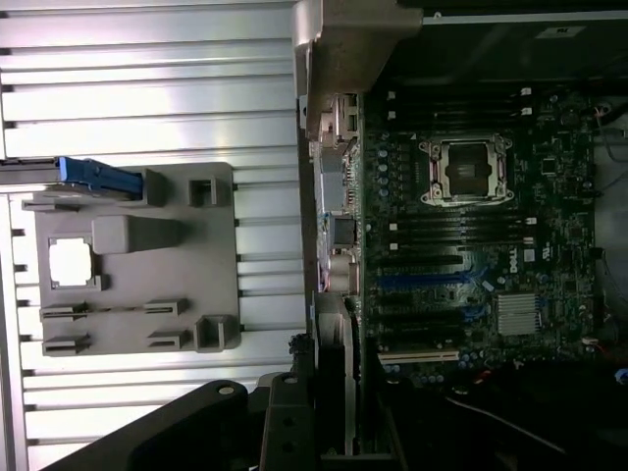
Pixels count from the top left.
Depth-wise, how much farther is the point at (17,298) than the gpu at pixel (352,417)?
Answer:
Approximately 31.6 cm.
How much distance separates the camera from the point at (233,111)?
Answer:
Approximately 42.7 cm.
Let me know the depth of the point at (236,146).
Answer:
Approximately 42.9 cm.
Tell me the distance from the viewpoint to the point at (45,444).
Answer:
Approximately 44.0 cm.
Are the camera and the point at (482,277) separated by more than 70 cm?
Answer:
No.
How far is the point at (236,146) away from the gpu at pixel (352,417)?
Answer:
Approximately 36.3 cm.
Judging from the image, how far is the point at (17,298) from the point at (45,444)?
Answer:
Approximately 17.2 cm.
